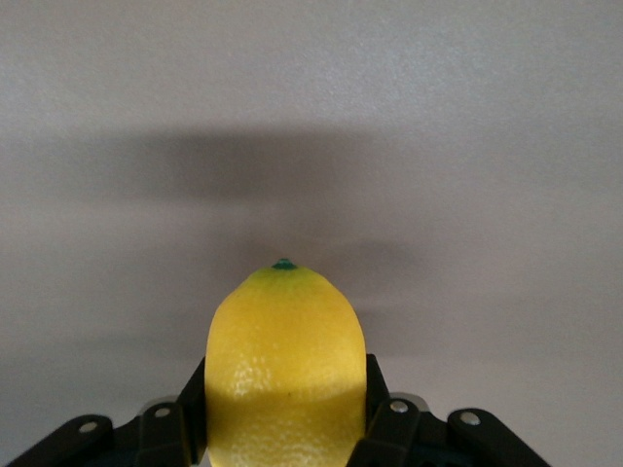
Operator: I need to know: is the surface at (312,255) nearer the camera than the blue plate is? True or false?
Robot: I can't see the blue plate here.
